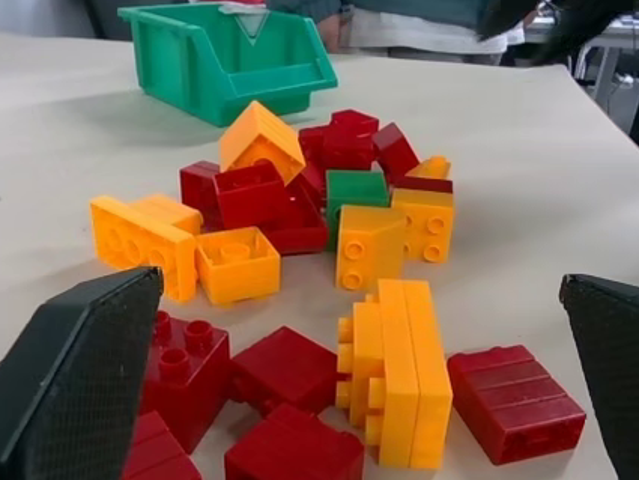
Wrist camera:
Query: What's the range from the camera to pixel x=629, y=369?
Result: About 8 centimeters.
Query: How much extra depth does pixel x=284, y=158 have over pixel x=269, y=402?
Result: Something like 12 centimeters.
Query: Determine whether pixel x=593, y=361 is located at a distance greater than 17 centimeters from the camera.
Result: no
